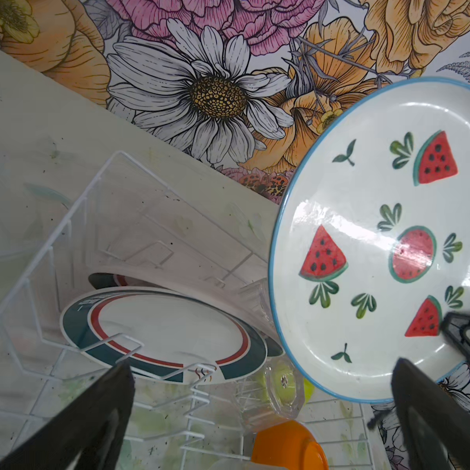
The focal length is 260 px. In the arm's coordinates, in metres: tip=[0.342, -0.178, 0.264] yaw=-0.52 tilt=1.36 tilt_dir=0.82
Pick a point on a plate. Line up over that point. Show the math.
Plate: at (403, 230)
Going straight down, the gripper lands at: (34, 458)
Error right in the image ≈ 0.090 m
Error up in the image ≈ 0.098 m
Image right, in the arm's axes = (cos(yaw), sin(yaw)) = (cos(-0.52), sin(-0.52)) = (0.868, -0.497)
Image up, in the arm's axes = (-sin(yaw), cos(yaw)) = (0.497, 0.868)
Move = error right × image right + error up × image up = 0.090 × (0.868, -0.497) + 0.098 × (0.497, 0.868) = (0.127, 0.040) m
New position = tip + move = (0.342, -0.178) + (0.127, 0.040) = (0.469, -0.138) m
Distance to move = √(0.127² + 0.040²) = 0.133 m
Lined up before the move (within 0.02 m)? 0.133 ≥ 0.02, so no
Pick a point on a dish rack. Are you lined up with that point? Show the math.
Dish rack: at (19, 373)
Going straight down, the gripper lands at: (34, 458)
Error right in the image ≈ -0.039 m
Error up in the image ≈ 0.050 m
Image right, in the arm's axes = (cos(yaw), sin(yaw)) = (cos(-0.52), sin(-0.52)) = (0.868, -0.497)
Image up, in the arm's axes = (-sin(yaw), cos(yaw)) = (0.497, 0.868)
Move = error right × image right + error up × image up = -0.039 × (0.868, -0.497) + 0.050 × (0.497, 0.868) = (-0.009, 0.063) m
New position = tip + move = (0.342, -0.178) + (-0.009, 0.063) = (0.333, -0.115) m
Distance to move = √((-0.009)² + 0.063²) = 0.064 m
Lined up (within 0.02 m)? 0.064 ≥ 0.02, so no
